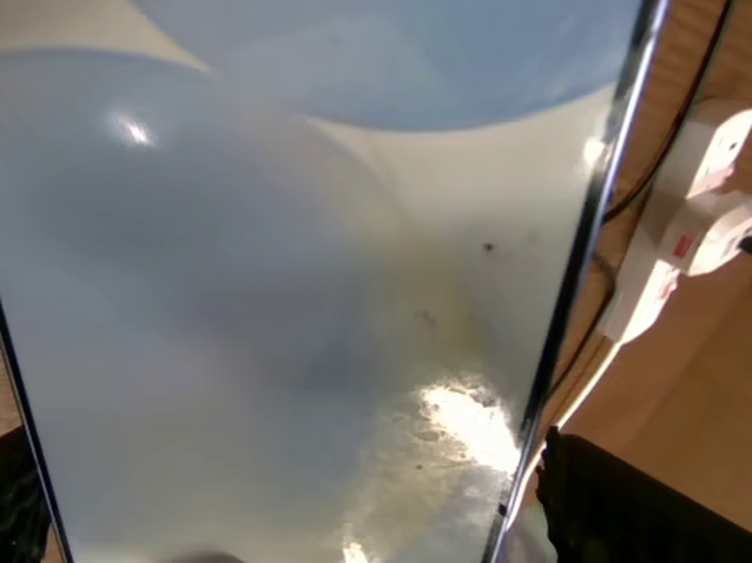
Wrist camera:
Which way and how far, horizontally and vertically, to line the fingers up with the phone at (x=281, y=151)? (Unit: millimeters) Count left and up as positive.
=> (3, 53)
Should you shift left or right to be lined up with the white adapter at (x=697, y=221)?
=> right
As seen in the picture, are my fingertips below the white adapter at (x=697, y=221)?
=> yes
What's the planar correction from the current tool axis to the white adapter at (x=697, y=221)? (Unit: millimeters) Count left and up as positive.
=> (-263, -62)
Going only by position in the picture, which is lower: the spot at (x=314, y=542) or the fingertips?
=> the spot at (x=314, y=542)
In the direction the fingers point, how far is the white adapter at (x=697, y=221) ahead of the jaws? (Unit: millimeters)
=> 268
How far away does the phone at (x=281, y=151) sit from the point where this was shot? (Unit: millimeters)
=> 74
